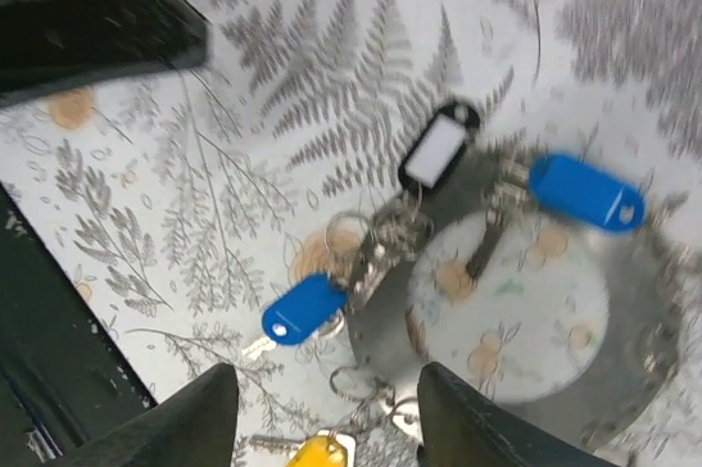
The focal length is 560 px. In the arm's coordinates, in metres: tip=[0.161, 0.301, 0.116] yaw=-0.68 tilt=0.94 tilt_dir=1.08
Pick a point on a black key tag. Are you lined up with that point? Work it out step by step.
Black key tag: at (431, 158)
Where the gripper would land if it went straight down: (390, 355)
Offset right in the image ≈ 0.021 m
Offset up in the image ≈ 0.089 m
Image right, in the arm's axes = (cos(yaw), sin(yaw)) = (cos(-0.68), sin(-0.68)) = (0.778, -0.629)
Image up, in the arm's axes = (-sin(yaw), cos(yaw)) = (0.629, 0.778)
Move = offset right × image right + offset up × image up = 0.021 × (0.778, -0.629) + 0.089 × (0.629, 0.778) = (0.072, 0.056) m
Goal = tip + move = (0.161, 0.301) + (0.072, 0.056) = (0.233, 0.357) m
Distance to move = √(0.072² + 0.056²) = 0.091 m
Lined up (within 0.02 m)? 0.091 ≥ 0.02, so no
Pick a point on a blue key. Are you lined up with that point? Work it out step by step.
Blue key: at (575, 190)
Where the gripper would land if it went straight down: (390, 355)
Offset right in the image ≈ 0.081 m
Offset up in the image ≈ 0.069 m
Image right, in the arm's axes = (cos(yaw), sin(yaw)) = (cos(-0.68), sin(-0.68)) = (0.778, -0.629)
Image up, in the arm's axes = (-sin(yaw), cos(yaw)) = (0.629, 0.778)
Move = offset right × image right + offset up × image up = 0.081 × (0.778, -0.629) + 0.069 × (0.629, 0.778) = (0.106, 0.003) m
Goal = tip + move = (0.161, 0.301) + (0.106, 0.003) = (0.267, 0.304) m
Distance to move = √(0.106² + 0.003²) = 0.106 m
Lined up (within 0.02 m)? 0.106 ≥ 0.02, so no
